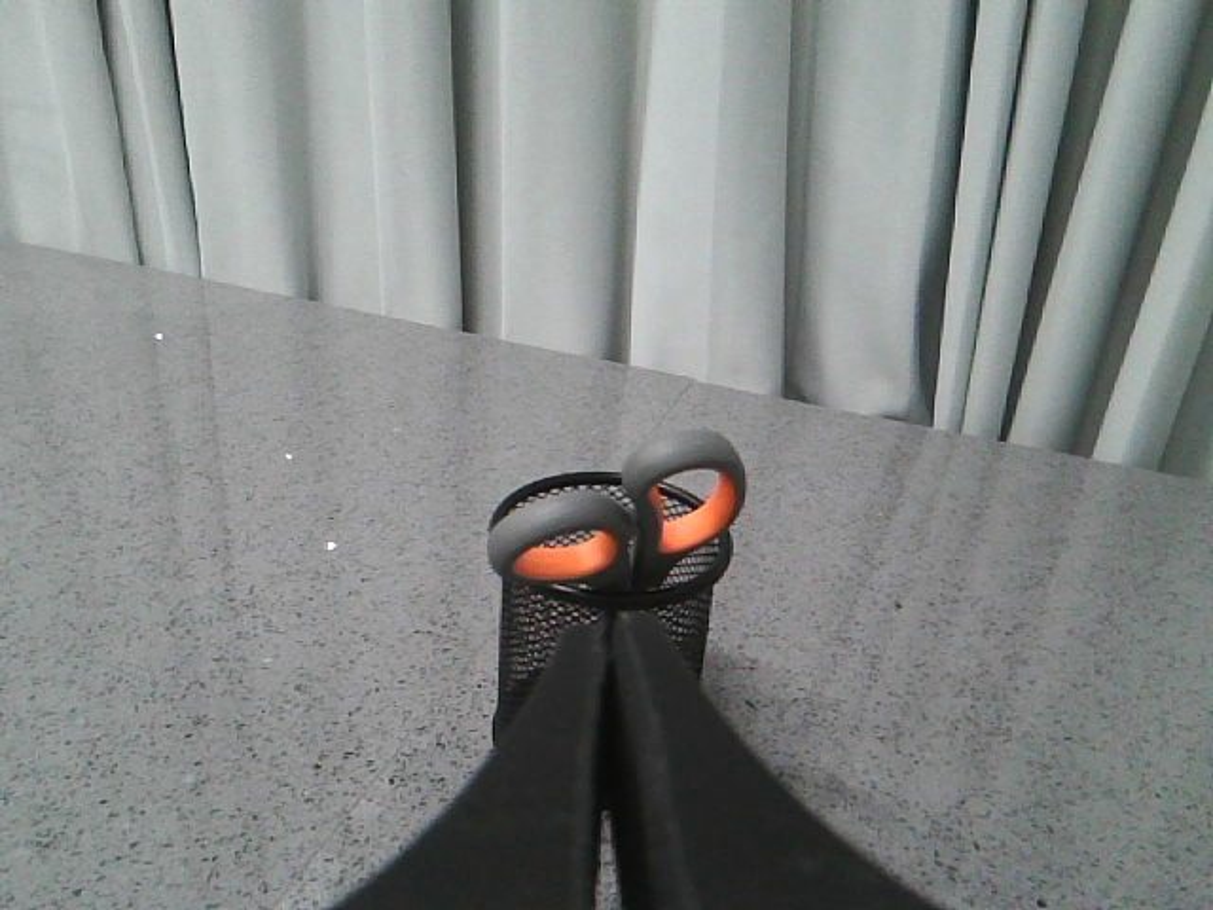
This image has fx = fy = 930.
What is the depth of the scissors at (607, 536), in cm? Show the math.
Physical size ~ 7.9 cm
Edges: (523, 580), (744, 467)
Size in the image = sqrt((744 - 523)**2 + (580 - 467)**2) = 248 px
Depth = focal length * physical size / size in the image = 930 * 7.9 / 248 = 29.6 cm
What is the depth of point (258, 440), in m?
0.581
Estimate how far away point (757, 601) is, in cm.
46.9
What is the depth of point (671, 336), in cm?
73.9
